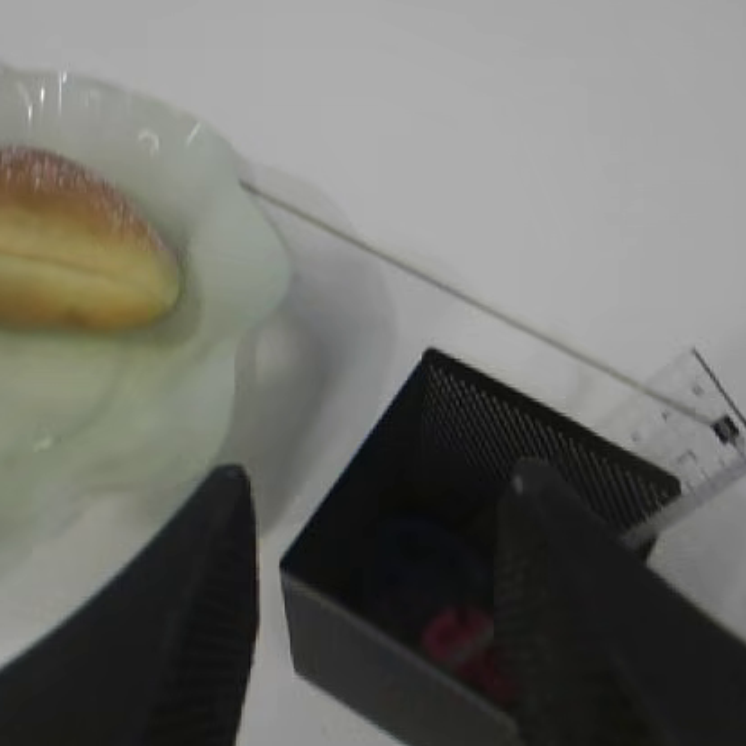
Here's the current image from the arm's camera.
Up or down from the gripper's aim in the wrist cam: how far to the pen holder at pixel (x=397, y=664) in cm?

down: 8.6

For alignment with the pen holder at pixel (x=397, y=664), what lateral step should the arm take in cm?

right: 0.6

How far does the hand need to go straight ahead to be even with the pen holder at pixel (x=397, y=664) in cm?

5.1

